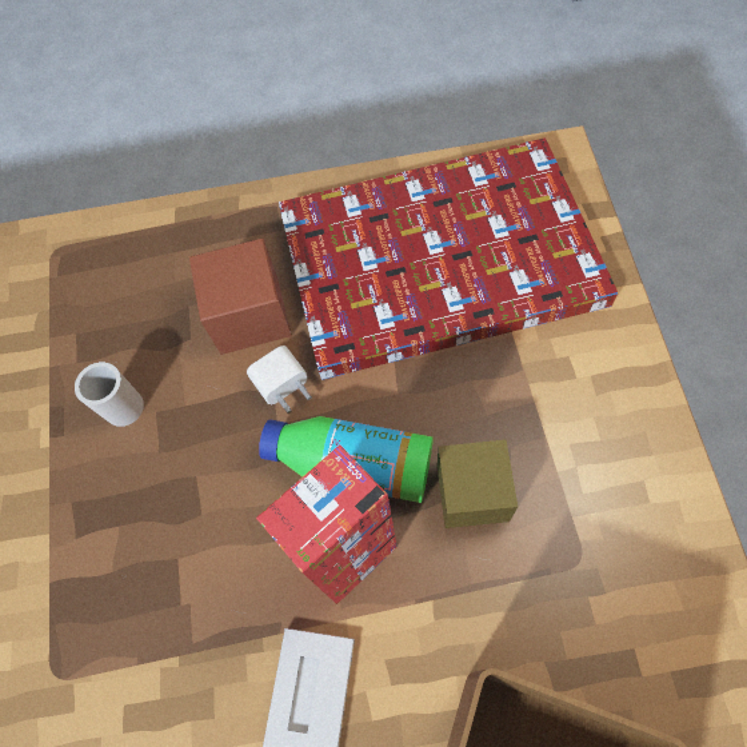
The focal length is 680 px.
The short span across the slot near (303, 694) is 1.3 centimeters.
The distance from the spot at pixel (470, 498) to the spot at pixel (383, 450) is 6.8 centimeters.
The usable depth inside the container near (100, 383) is 4.5 centimeters.
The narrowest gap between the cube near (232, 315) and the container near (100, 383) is 7.1 centimeters.
